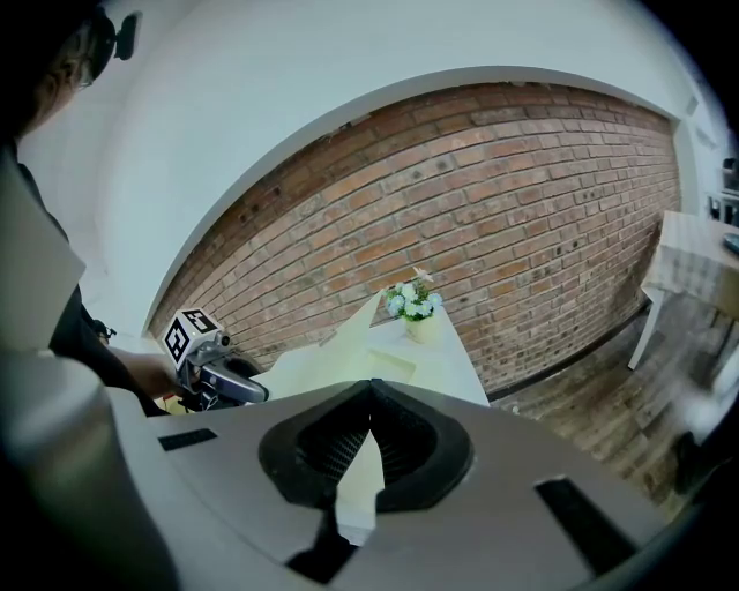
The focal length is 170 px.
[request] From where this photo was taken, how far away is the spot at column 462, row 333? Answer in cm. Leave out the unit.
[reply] 67.8
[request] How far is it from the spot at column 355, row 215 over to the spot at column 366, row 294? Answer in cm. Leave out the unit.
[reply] 29.0
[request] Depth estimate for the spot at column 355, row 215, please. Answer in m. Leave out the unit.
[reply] 0.550
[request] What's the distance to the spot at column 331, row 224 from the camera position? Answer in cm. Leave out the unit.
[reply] 57.0
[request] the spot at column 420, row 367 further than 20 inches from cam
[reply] nope
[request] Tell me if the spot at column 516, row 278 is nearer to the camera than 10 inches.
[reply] nope
